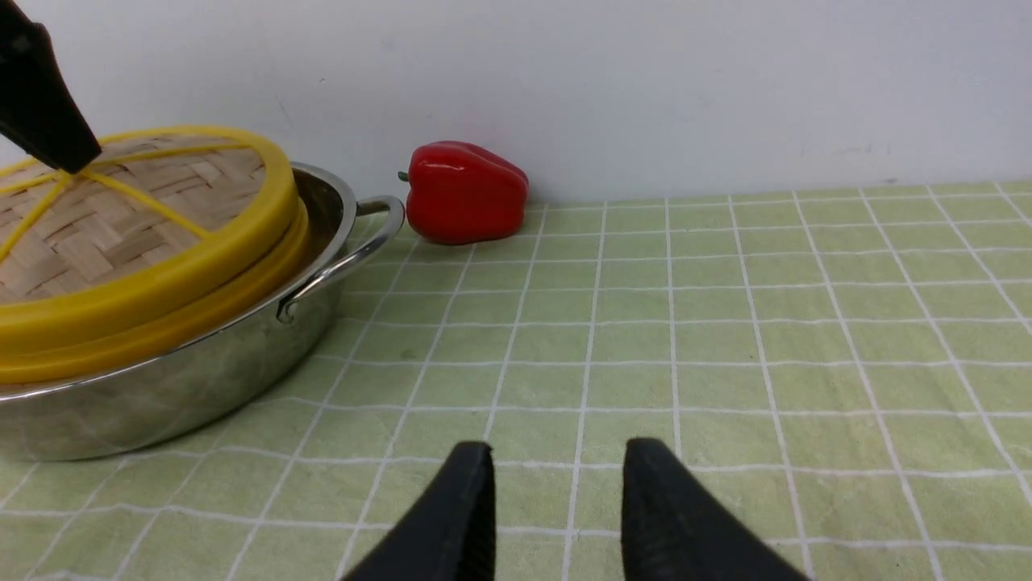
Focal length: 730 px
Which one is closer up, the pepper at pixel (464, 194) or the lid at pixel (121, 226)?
lid
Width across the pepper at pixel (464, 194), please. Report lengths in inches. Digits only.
3.1
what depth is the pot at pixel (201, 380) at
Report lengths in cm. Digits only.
31.5
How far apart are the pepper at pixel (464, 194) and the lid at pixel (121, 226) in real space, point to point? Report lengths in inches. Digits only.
7.6
